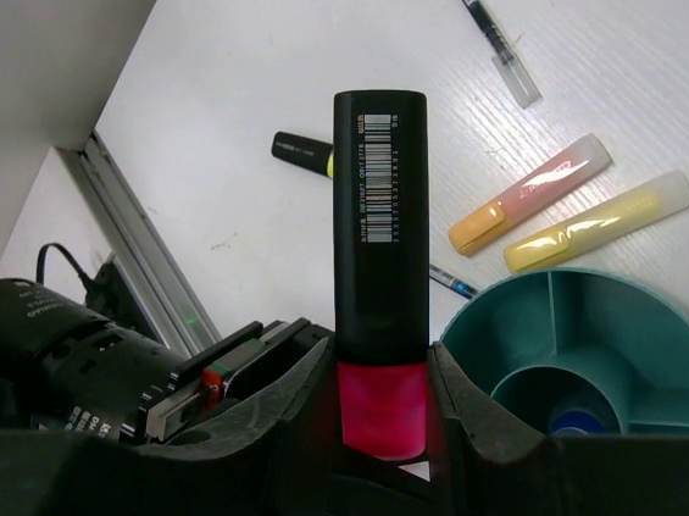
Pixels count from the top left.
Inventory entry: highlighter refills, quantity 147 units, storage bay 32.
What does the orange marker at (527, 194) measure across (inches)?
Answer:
Approximately 1.0 inches.
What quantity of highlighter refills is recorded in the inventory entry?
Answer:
The recorded quantity is 147 units.
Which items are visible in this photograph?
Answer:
The photograph shows several markers and pens, a teal compartmented container, and black robotic equipment on and around a white surface.
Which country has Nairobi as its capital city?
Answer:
Nairobi is the capital city of Kenya.
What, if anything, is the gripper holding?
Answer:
A black and pink marker.
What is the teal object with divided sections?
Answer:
It is a desk organizer or similar container with several compartments.
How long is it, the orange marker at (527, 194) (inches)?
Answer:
Roughly 4.6 inches at its longest.
